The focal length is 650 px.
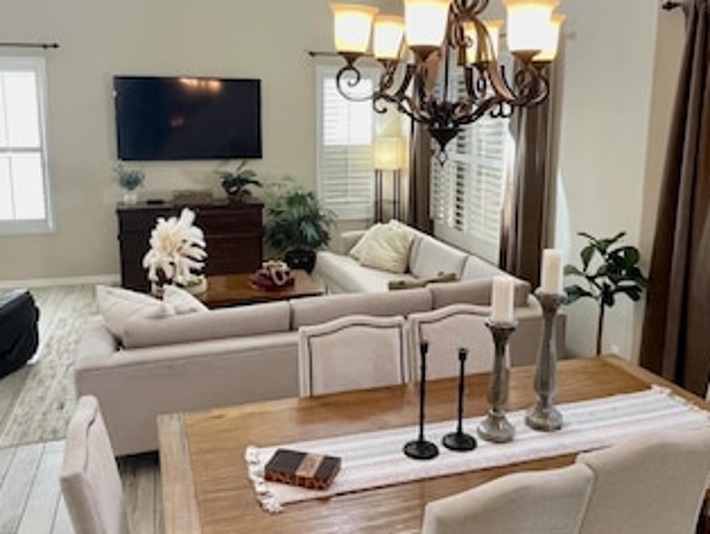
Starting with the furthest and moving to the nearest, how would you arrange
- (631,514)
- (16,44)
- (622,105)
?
(16,44), (622,105), (631,514)

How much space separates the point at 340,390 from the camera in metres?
2.51

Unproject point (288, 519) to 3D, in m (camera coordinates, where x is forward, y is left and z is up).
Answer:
(1.72, 0.17, -0.63)

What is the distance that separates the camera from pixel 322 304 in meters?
3.33

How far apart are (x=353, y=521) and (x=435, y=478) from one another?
0.29m

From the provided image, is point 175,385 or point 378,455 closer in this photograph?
point 378,455

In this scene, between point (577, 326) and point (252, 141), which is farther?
point (252, 141)

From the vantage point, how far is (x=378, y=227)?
227 inches

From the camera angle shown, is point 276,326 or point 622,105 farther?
point 622,105

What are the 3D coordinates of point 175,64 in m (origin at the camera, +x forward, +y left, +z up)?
(6.37, 1.80, 2.05)

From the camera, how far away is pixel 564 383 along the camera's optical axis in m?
2.56

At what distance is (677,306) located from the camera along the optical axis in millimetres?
3484

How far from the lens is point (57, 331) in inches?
206

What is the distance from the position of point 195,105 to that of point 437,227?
2734 millimetres

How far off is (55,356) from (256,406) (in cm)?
294

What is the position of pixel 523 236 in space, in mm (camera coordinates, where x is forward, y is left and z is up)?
(4744, -1248, 243)

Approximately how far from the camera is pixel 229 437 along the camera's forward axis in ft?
6.96

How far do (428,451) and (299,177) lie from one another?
17.2ft

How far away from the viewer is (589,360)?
2.81 meters

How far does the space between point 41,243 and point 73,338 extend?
1820mm

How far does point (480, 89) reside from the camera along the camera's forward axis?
8.88ft

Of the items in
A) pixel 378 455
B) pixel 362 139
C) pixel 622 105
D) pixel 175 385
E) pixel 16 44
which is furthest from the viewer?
pixel 362 139

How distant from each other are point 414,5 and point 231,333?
1834mm
